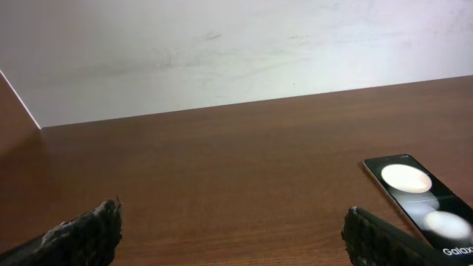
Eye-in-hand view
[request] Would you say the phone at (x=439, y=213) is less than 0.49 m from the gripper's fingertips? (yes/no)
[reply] Yes
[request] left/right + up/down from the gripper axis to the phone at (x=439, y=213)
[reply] 0.234 m right / 0.132 m down
